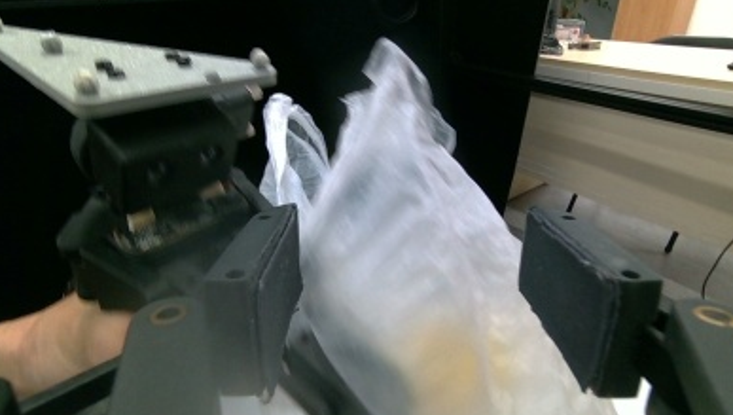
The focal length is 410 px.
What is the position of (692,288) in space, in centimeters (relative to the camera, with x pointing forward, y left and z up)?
(146.6, -118.9, -29.7)

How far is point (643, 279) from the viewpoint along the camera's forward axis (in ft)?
0.22

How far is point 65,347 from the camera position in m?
0.17

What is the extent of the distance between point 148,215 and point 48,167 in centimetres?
108.5

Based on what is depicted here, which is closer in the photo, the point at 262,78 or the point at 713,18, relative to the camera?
the point at 262,78

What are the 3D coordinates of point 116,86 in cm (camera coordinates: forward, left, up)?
(12.0, 7.2, 3.5)

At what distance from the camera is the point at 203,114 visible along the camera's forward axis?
141 mm

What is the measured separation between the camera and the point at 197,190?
15.7 centimetres

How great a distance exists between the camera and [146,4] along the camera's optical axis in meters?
1.08

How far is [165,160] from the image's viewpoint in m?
0.13

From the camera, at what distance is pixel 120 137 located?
0.407 feet

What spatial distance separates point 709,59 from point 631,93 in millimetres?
627

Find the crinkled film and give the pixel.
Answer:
[419,266]

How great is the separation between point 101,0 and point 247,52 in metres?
0.38

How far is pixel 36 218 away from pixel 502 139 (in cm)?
137.8

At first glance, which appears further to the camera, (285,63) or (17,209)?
(285,63)

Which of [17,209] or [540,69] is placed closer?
[17,209]

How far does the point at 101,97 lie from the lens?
11.3 cm
